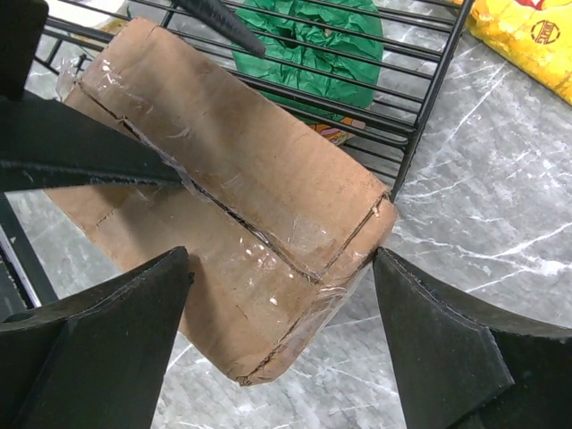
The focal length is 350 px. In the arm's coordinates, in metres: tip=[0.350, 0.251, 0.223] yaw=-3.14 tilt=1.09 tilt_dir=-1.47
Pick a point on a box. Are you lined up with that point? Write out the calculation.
Box: pixel (279, 218)
Going straight down, the gripper lands at: (280, 256)
Gap right in the image ≈ 0.001 m
Gap up in the image ≈ 0.015 m
Image right, in the arm's axes = (cos(yaw), sin(yaw)) = (cos(-3.14), sin(-3.14)) = (-1.000, -0.002)
Image up, in the arm's axes = (-sin(yaw), cos(yaw)) = (0.002, -1.000)
Move = gap right · image right + gap up · image up = 0.001 · (-1.000, -0.002) + 0.015 · (0.002, -1.000) = (-0.001, -0.015) m
Goal = tip + move = (0.350, 0.251) + (-0.001, -0.015) = (0.349, 0.236) m
Distance to move = √((-0.001)² + (-0.015)²) = 0.015 m
Lined up (within 0.02 m)? 0.015 < 0.02, so yes
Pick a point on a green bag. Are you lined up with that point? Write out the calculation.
Green bag: pixel (310, 82)
Going straight down, the gripper lands at: (280, 256)
Gap right in the image ≈ 0.001 m
Gap up in the image ≈ 0.130 m
Image right, in the arm's axes = (cos(yaw), sin(yaw)) = (cos(-3.14), sin(-3.14)) = (-1.000, -0.002)
Image up, in the arm's axes = (-sin(yaw), cos(yaw)) = (0.002, -1.000)
Move = gap right · image right + gap up · image up = 0.001 · (-1.000, -0.002) + 0.130 · (0.002, -1.000) = (-0.001, -0.130) m
Goal = tip + move = (0.350, 0.251) + (-0.001, -0.130) = (0.349, 0.121) m
Distance to move = √((-0.001)² + (-0.130)²) = 0.130 m
Lined up (within 0.02 m)? 0.130 ≥ 0.02, so no
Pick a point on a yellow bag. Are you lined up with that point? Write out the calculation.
Yellow bag: pixel (529, 31)
Going straight down, the gripper lands at: (280, 256)
Gap right in the image ≈ 0.195 m
Gap up in the image ≈ 0.223 m
Image right, in the arm's axes = (cos(yaw), sin(yaw)) = (cos(-3.14), sin(-3.14)) = (-1.000, -0.002)
Image up, in the arm's axes = (-sin(yaw), cos(yaw)) = (0.002, -1.000)
Move = gap right · image right + gap up · image up = 0.195 · (-1.000, -0.002) + 0.223 · (0.002, -1.000) = (-0.195, -0.223) m
Goal = tip + move = (0.350, 0.251) + (-0.195, -0.223) = (0.155, 0.028) m
Distance to move = √((-0.195)² + (-0.223)²) = 0.296 m
Lined up (within 0.02 m)? 0.296 ≥ 0.02, so no
